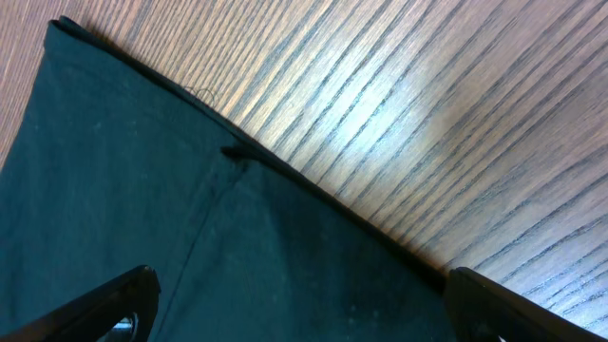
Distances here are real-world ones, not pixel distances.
distance between the spot at (27,299) and the spot at (116,217) = 142 millimetres.
real distance the spot at (66,283) to the spot at (321,29) = 265 millimetres.
the spot at (259,235) camera range = 170 millimetres.
lens-to-spot at (27,299) distance = 259 millimetres.
the spot at (33,174)–the spot at (210,245) distance = 161 millimetres.
depth reading for the spot at (66,283) = 238 millimetres.
sensor-to-spot at (210,245) distance = 183 millimetres.
